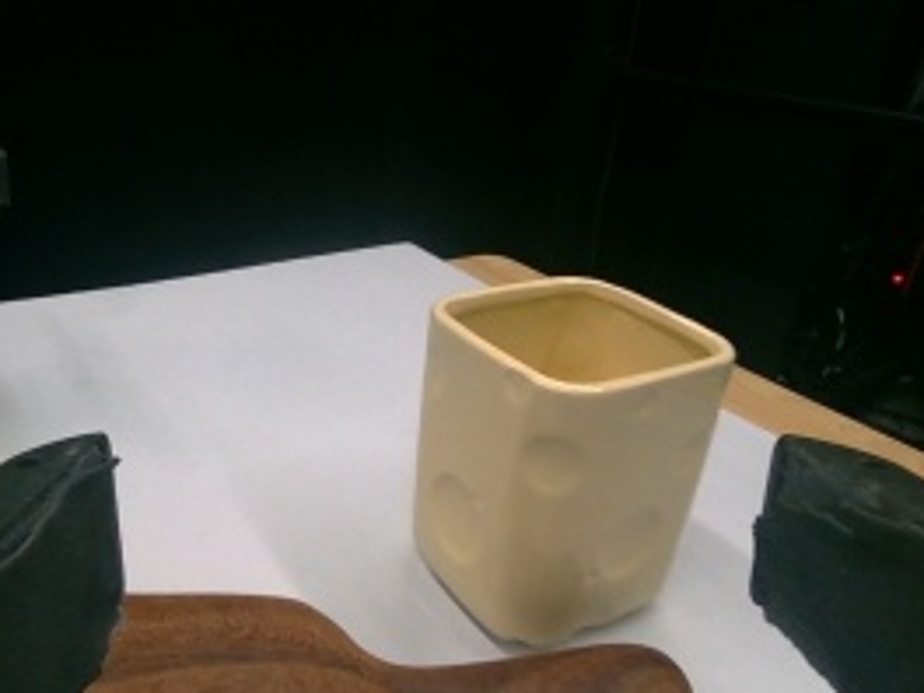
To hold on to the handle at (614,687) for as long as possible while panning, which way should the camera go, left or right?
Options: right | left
right
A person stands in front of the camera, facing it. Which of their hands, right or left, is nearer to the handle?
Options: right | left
left
